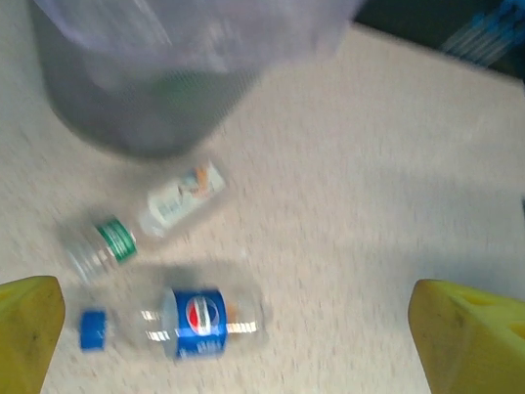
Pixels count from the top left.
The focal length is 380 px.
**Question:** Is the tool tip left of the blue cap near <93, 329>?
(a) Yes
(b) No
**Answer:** (b)

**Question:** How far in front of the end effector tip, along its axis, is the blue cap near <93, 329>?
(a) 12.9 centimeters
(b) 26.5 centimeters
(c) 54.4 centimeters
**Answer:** (a)

